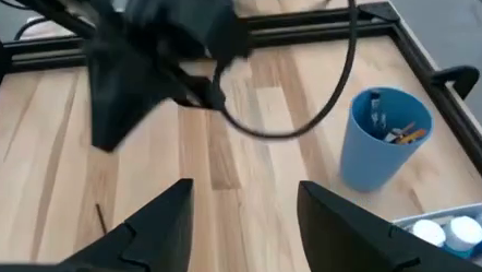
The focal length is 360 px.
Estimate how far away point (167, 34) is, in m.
0.268
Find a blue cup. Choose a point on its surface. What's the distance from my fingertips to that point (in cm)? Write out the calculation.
Where the fingertips would meet: pixel (248, 194), depth ≈ 10.9 cm
Blue cup: pixel (373, 158), depth ≈ 39.4 cm
Ahead = object depth − fingertip depth = 39.4 − 10.9 = 28.5 cm
Right of the fingertips ≈ 16.7 cm
Down from the fingertips ≈ 0.9 cm
Straight-line distance = √(ahead² + right² + down²) = √(28.5² + 16.7² + 0.9²) = 33.0 cm
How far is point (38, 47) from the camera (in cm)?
67.4
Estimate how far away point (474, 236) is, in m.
0.315
